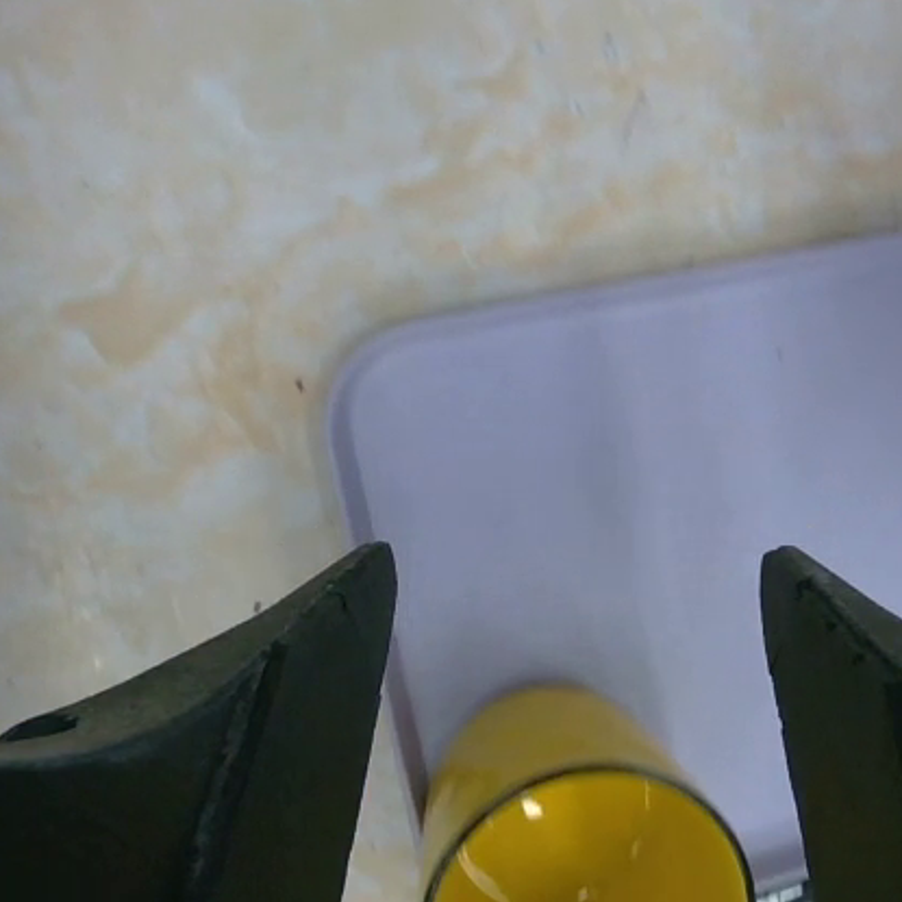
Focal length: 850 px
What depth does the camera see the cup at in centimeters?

Close to 28.8cm.

